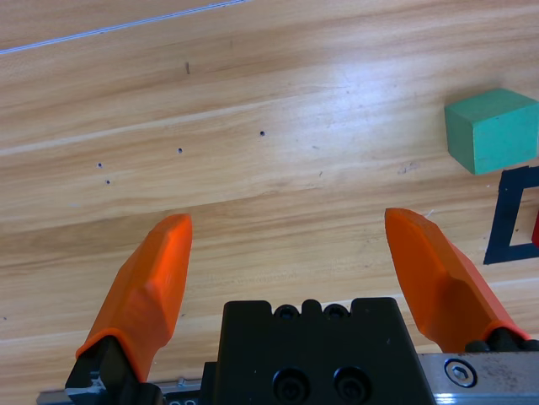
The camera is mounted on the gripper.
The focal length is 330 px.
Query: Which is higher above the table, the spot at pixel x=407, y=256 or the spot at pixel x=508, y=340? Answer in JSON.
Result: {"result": "spot at pixel x=508, y=340"}
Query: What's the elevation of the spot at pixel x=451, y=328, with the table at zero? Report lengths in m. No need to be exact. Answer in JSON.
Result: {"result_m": 0.18}
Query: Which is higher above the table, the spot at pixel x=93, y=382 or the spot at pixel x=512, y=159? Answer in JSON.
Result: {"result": "spot at pixel x=93, y=382"}
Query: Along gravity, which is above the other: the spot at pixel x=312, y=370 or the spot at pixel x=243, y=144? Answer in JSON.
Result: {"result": "spot at pixel x=312, y=370"}
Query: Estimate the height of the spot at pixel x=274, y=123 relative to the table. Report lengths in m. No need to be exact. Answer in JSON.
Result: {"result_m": 0.00}
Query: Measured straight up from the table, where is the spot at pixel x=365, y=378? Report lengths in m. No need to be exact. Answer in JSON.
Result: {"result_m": 0.21}
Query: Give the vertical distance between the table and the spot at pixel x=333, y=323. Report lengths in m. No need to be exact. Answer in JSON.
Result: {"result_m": 0.20}
